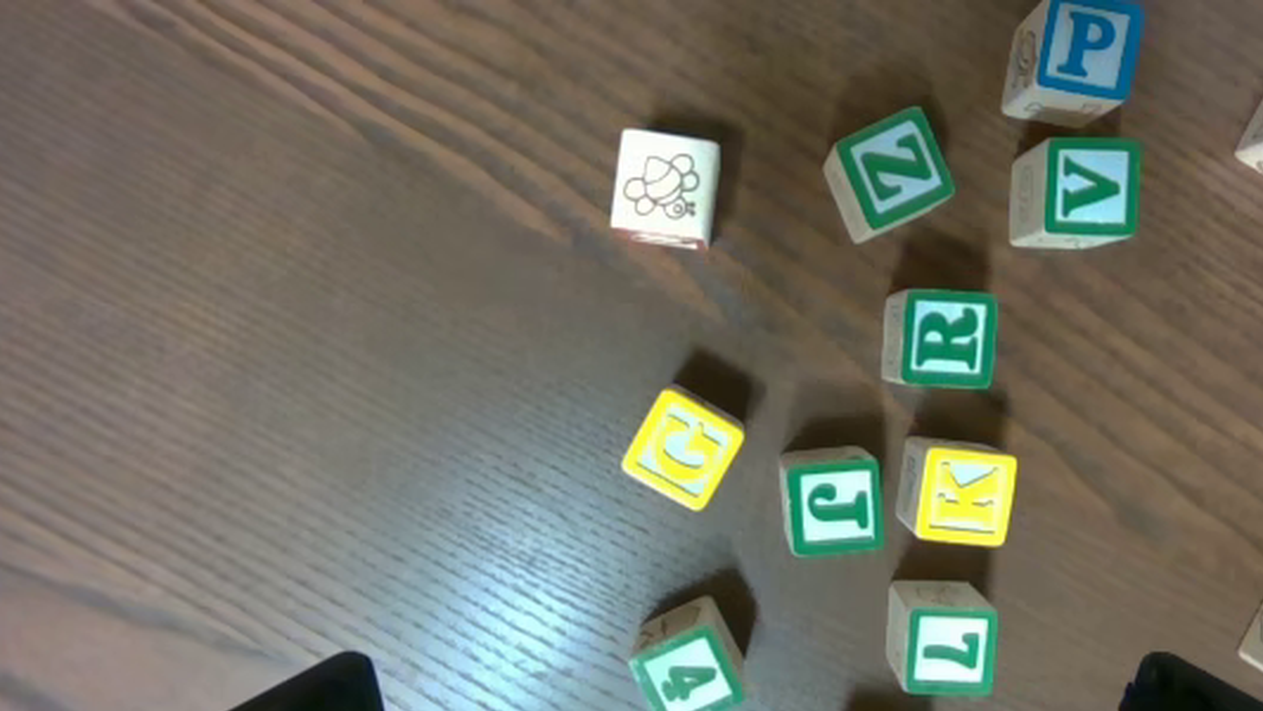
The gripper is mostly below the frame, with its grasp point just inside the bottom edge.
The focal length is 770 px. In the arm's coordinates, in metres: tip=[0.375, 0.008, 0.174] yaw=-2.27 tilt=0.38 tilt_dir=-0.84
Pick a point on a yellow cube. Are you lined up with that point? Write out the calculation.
Yellow cube: pixel (686, 446)
Going straight down, the gripper lands at: (717, 495)
Error right in the image ≈ -0.009 m
Error up in the image ≈ 0.016 m
Image right, in the arm's axes = (cos(yaw), sin(yaw)) = (cos(-2.27), sin(-2.27)) = (-0.644, -0.765)
Image up, in the arm's axes = (-sin(yaw), cos(yaw)) = (0.765, -0.644)
Move = error right * image right + error up * image up = -0.009 * (-0.644, -0.765) + 0.016 * (0.765, -0.644) = (0.018, -0.003) m
Target = tip + move = (0.375, 0.008) + (0.018, -0.003) = (0.393, 0.005) m
Distance to move = sqrt(0.018^2 + (-0.003)^2) = 0.018 m
Lined up (within 0.02 m)? 0.018 < 0.02, so yes
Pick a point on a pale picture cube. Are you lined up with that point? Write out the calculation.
Pale picture cube: pixel (671, 164)
Going straight down, the gripper lands at: (717, 495)
Error right in the image ≈ -0.015 m
Error up in the image ≈ 0.103 m
Image right, in the arm's axes = (cos(yaw), sin(yaw)) = (cos(-2.27), sin(-2.27)) = (-0.644, -0.765)
Image up, in the arm's axes = (-sin(yaw), cos(yaw)) = (0.765, -0.644)
Move = error right * image right + error up * image up = -0.015 * (-0.644, -0.765) + 0.103 * (0.765, -0.644) = (0.088, -0.055) m
Target = tip + move = (0.375, 0.008) + (0.088, -0.055) = (0.463, -0.047) m
Distance to move = sqrt(0.088^2 + (-0.055)^2) = 0.104 m
Lined up (within 0.02 m)? 0.104 >= 0.02, so no
